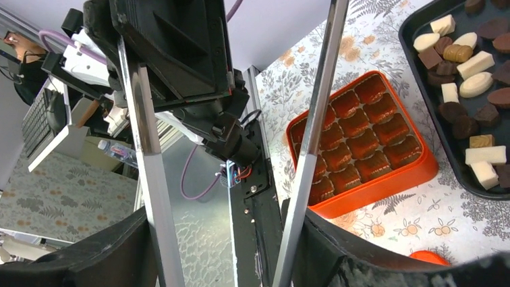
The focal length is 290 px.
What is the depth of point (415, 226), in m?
0.382
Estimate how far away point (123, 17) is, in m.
0.101
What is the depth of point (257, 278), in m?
0.529
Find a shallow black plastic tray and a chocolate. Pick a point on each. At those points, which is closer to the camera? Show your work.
Shallow black plastic tray: pixel (415, 26), depth ≈ 49.0 cm
Chocolate: pixel (465, 126), depth ≈ 36.6 cm
Depths: 36.6 < 49.0
Closer: chocolate
